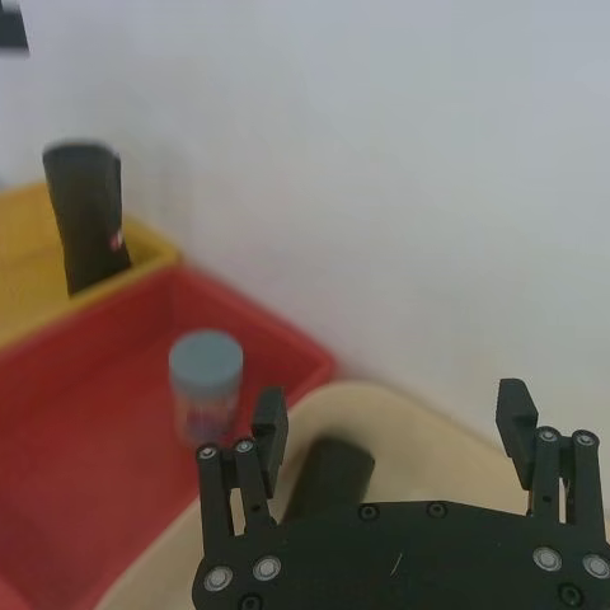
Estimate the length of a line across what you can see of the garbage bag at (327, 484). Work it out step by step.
Physical size ≈ 4.7 cm
Endpoints: (299, 475), (362, 497)
Size in the image = √((362 − 299)² + (497 − 475)²) = 67 px
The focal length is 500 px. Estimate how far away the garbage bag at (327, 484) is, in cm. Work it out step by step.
Distance = focal length × physical size / size in the image = 500 × 4.7 / 67 = 35.1 cm
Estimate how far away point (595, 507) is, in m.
0.130
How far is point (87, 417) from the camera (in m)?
0.368
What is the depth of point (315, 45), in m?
0.299
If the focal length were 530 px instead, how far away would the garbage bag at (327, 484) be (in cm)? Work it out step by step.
Distance = focal length × physical size / size in the image = 530 × 4.7 / 67 = 37.2 cm
